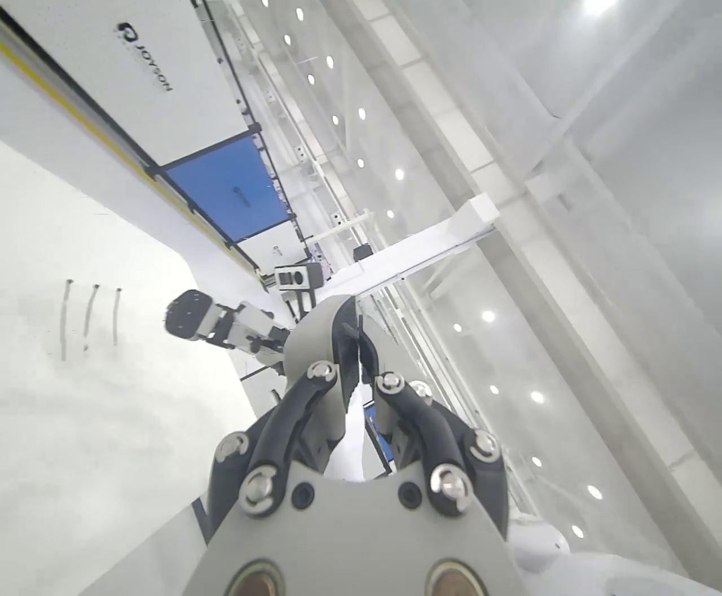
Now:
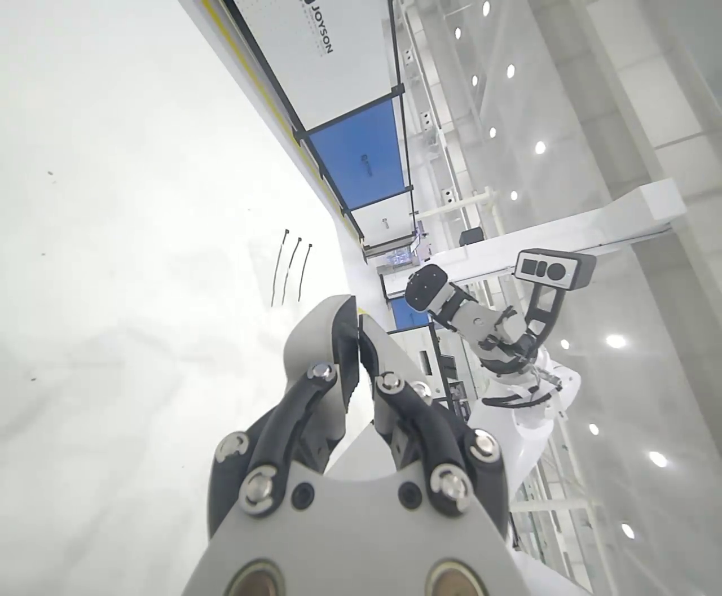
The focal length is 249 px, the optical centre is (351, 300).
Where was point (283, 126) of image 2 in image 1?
[128, 162]
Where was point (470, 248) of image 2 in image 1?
[363, 262]
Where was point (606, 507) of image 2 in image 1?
[518, 449]
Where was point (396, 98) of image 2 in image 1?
[255, 135]
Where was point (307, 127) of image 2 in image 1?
[160, 163]
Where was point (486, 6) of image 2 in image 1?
[329, 60]
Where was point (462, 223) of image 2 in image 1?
[355, 241]
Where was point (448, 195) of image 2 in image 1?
[336, 218]
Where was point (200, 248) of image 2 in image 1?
out of view
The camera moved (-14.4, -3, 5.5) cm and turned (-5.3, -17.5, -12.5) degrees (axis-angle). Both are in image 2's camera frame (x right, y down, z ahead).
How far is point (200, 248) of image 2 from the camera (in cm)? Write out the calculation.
In image 1: out of view, so can't triangulate
Estimated depth ≈ 23.7 cm
